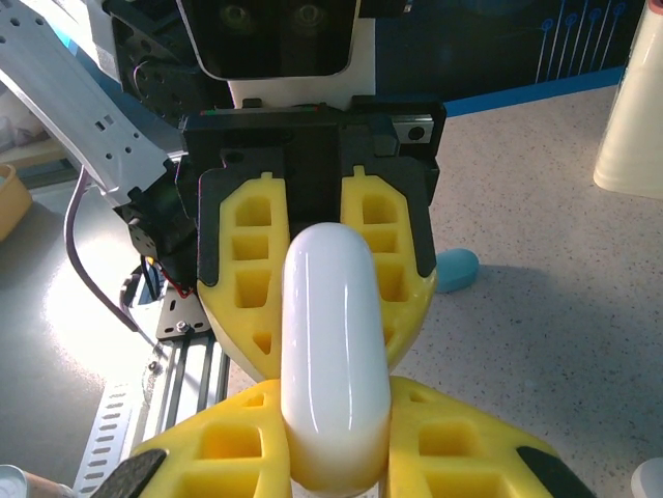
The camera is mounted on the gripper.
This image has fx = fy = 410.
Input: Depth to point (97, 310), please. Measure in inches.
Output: 20.1 inches
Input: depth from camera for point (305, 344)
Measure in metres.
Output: 0.078 metres
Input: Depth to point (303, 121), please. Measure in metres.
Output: 0.136 metres
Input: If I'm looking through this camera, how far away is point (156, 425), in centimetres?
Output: 38.9 centimetres
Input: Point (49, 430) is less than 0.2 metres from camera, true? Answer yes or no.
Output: No
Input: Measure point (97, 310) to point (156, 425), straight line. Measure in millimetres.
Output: 200 millimetres
